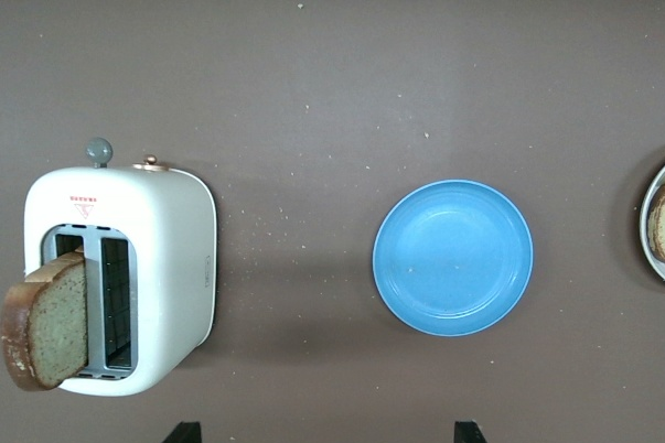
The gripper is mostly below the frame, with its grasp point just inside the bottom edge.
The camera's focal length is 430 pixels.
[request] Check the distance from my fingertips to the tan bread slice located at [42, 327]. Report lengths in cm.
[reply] I'd put it at 30.4 cm.
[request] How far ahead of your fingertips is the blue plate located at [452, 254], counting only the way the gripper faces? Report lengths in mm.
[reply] 387 mm forward.
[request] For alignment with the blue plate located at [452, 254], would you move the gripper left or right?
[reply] I'd say right.
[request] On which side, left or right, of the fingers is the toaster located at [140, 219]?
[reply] Left!
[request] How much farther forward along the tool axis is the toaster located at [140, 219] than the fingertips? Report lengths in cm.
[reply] 22.7 cm ahead.
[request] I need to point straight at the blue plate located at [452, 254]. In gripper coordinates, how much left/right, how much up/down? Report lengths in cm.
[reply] Move 13.2 cm right and 4.8 cm up.
